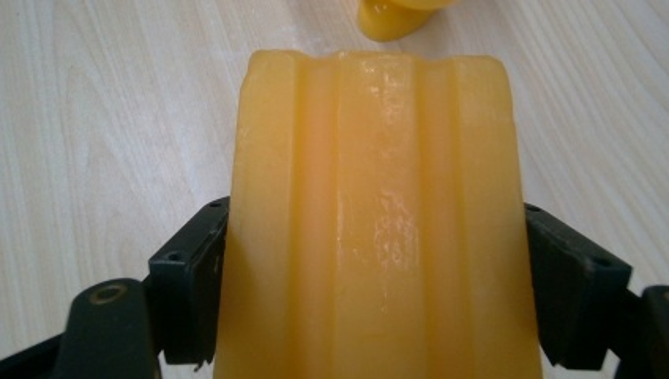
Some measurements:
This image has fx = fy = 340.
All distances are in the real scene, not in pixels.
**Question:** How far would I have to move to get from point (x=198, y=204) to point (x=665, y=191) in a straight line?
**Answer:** Approx. 228 millimetres.

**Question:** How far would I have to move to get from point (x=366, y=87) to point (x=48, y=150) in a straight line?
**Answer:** Approx. 168 millimetres.

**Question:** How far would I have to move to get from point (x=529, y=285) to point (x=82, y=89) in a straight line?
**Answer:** Approx. 209 millimetres.

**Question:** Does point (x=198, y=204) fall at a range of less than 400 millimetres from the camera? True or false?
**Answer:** True.

